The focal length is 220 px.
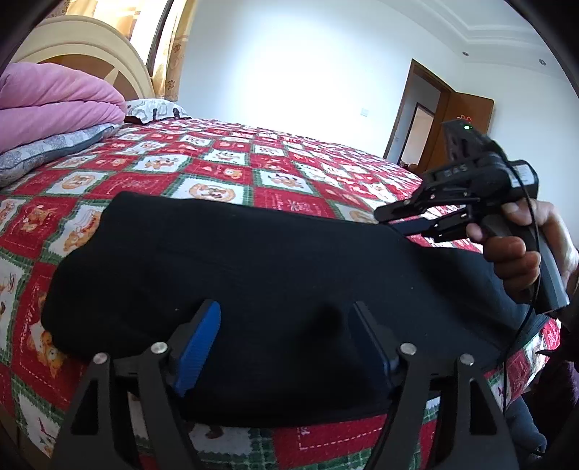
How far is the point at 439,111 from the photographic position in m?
2.083

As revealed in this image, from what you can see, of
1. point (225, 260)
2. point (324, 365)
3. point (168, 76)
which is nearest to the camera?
point (324, 365)

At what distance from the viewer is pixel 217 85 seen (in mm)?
1680

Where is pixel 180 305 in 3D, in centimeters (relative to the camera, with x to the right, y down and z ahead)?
(-5.2, 3.0, 10.2)

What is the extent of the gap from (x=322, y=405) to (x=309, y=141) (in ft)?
4.047

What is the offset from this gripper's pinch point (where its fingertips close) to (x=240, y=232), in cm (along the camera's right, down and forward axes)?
(-2.6, -4.4, 1.2)

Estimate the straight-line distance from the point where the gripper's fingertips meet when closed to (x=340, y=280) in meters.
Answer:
0.044

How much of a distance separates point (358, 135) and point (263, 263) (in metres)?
2.559

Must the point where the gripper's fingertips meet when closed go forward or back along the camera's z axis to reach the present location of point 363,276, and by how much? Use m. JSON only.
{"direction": "forward", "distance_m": 0.022}

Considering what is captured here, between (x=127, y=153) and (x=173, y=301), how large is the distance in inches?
14.03

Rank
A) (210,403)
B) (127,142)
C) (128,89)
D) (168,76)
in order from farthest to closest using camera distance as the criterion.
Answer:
(168,76), (128,89), (127,142), (210,403)

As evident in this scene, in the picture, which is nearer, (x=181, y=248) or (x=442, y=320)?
(x=181, y=248)

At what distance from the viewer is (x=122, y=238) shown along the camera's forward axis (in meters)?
0.108

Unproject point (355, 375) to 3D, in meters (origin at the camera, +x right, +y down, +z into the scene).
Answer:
(0.040, 0.069, 0.100)

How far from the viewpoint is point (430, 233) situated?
21.3cm

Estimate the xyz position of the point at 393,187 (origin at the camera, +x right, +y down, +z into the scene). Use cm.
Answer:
(31.5, -16.5, 55.0)

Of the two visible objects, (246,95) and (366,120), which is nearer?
(246,95)

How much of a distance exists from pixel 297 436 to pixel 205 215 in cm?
14.1

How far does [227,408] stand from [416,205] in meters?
0.209

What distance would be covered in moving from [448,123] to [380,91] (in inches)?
99.83

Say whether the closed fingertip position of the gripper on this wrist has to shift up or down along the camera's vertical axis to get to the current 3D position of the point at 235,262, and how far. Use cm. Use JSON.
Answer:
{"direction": "up", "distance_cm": 2.5}

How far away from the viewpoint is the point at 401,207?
185 mm

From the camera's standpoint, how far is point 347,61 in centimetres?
164.7

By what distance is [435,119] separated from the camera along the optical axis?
7.168 ft

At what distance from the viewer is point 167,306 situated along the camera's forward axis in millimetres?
98

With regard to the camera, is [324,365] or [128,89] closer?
[324,365]

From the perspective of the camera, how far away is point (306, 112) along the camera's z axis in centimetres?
198.0
